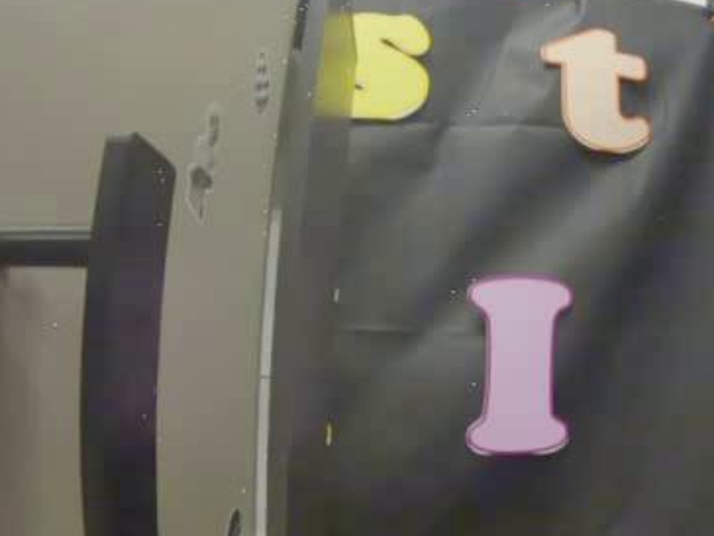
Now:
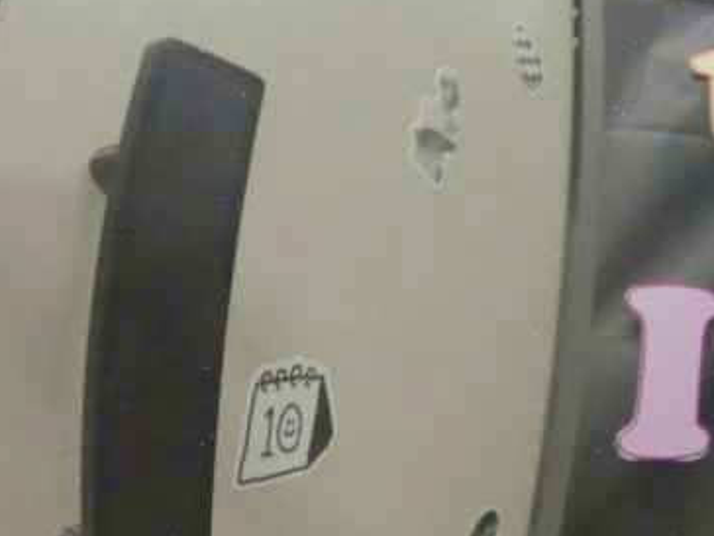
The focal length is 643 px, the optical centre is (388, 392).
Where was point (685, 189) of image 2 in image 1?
[535, 180]
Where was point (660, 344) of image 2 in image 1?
[505, 338]
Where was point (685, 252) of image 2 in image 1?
[534, 244]
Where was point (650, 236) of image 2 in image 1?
[496, 230]
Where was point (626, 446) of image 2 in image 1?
[477, 441]
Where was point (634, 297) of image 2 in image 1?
[477, 292]
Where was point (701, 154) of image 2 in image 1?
[552, 144]
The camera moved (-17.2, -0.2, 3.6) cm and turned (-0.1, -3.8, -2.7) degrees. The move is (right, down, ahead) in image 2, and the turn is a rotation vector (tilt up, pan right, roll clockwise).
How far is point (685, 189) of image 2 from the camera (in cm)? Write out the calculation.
In image 1: (535, 180)
Lens distortion: too large to triangulate
Depth ~ 95.5 cm
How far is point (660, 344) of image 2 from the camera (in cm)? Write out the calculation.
In image 1: (505, 338)
Lens distortion: too large to triangulate
Depth ~ 96.8 cm
